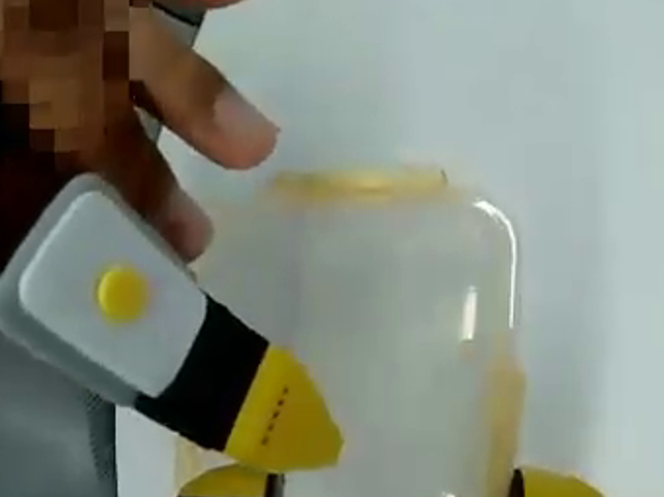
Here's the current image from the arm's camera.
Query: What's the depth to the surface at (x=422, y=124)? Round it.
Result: 22 centimetres
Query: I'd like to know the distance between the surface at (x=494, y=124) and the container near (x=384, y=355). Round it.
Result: 13 centimetres
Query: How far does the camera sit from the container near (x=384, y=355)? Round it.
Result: 19 centimetres
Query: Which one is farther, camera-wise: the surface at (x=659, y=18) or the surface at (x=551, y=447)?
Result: the surface at (x=659, y=18)
